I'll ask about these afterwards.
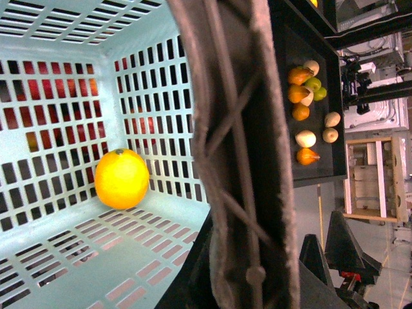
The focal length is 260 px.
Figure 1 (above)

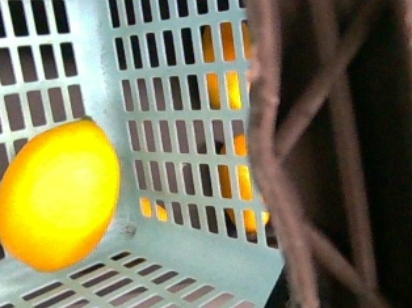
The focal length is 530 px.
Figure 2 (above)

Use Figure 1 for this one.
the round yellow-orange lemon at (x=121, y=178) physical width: 63 mm.
